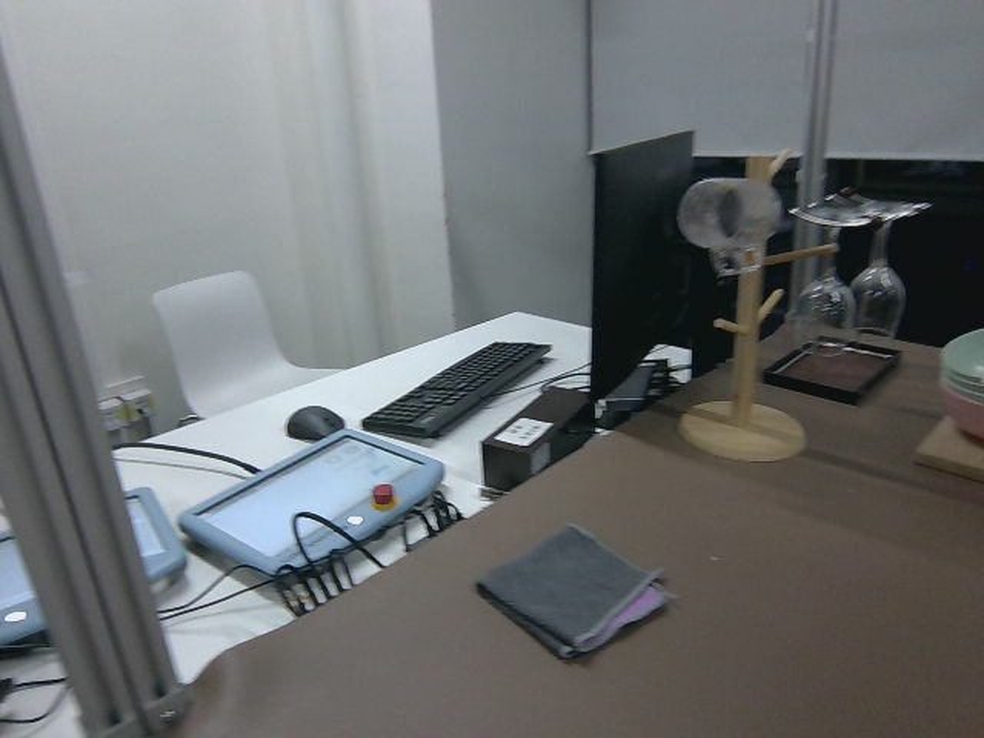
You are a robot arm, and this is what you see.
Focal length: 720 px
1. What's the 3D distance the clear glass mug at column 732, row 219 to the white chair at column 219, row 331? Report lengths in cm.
179.2
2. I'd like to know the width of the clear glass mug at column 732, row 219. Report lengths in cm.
10.8
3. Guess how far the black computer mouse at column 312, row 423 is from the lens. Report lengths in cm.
115.5
